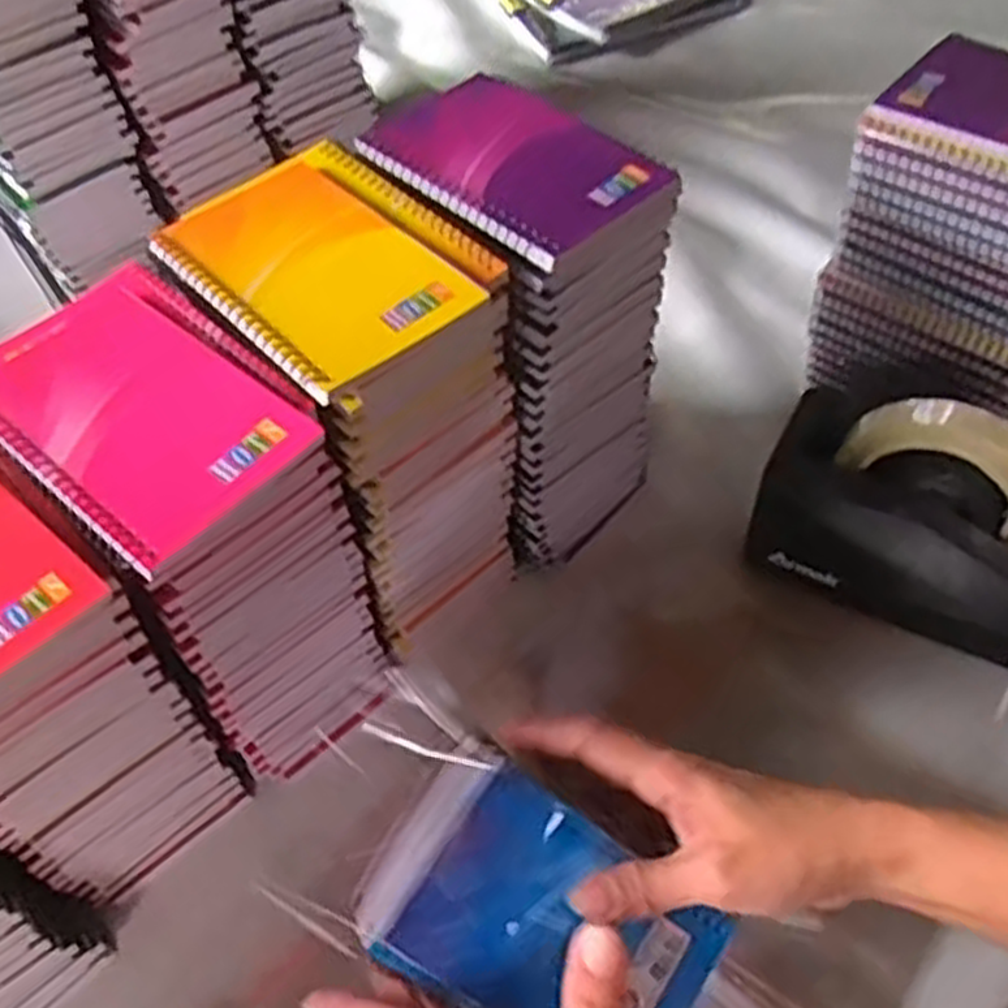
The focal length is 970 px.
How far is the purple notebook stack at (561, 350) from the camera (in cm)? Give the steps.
Opposite edges: (399, 102), (574, 552)
Real size ~ 26.0 cm
Size in pixels = sqrt((574 - 399)**2 + (552 - 102)**2) = 483 px
Depth = focal length * real size / size in pixels = 970 * 26.0 / 483 = 52.2 cm
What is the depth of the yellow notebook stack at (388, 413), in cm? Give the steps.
Opposite edges: (262, 172), (510, 571)
Real size ~ 23.9 cm
Size in pixels = sqrt((510 - 262)**2 + (571 - 172)**2) = 470 px
Depth = focal length * real size / size in pixels = 970 * 23.9 / 470 = 49.3 cm
